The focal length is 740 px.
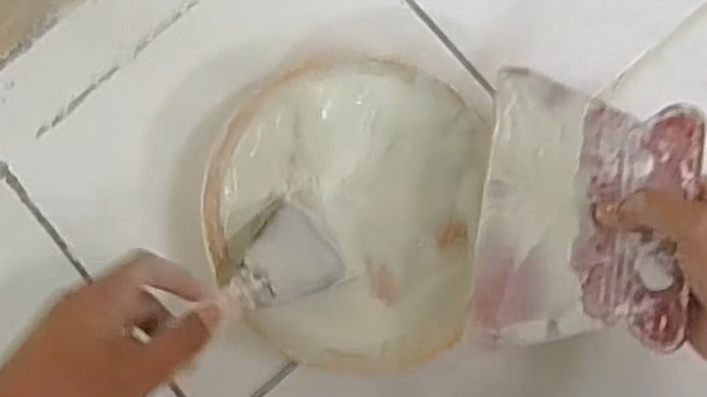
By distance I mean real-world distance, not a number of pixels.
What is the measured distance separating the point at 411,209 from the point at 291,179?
0.287ft

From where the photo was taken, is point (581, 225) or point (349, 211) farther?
point (349, 211)

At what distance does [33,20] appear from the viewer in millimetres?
547

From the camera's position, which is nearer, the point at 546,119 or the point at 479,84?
the point at 546,119

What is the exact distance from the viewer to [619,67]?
0.51 meters

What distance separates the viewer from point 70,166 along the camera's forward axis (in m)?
0.54

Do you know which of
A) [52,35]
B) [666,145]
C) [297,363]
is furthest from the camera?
[52,35]

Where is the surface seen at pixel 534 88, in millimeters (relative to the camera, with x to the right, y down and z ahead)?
(112, -68, 455)

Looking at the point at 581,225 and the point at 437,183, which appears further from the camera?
the point at 437,183

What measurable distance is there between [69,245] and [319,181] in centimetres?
18.6

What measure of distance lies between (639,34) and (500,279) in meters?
0.21

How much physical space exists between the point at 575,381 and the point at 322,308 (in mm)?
191

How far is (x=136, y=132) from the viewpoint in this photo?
1.749ft

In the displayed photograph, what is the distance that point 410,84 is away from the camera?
1.663ft

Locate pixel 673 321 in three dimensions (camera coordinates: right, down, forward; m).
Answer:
(0.174, 0.067, 0.406)

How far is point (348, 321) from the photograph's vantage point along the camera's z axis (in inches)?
19.93

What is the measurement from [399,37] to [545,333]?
230 millimetres

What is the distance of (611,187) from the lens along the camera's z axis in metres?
0.43

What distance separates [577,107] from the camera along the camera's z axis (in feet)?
1.45

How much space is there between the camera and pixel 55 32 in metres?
0.55

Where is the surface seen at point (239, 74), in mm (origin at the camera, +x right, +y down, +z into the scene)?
(-83, -91, 537)

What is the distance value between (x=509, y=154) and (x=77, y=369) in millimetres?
270

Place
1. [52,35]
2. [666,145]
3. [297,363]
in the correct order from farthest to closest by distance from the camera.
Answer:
1. [52,35]
2. [297,363]
3. [666,145]
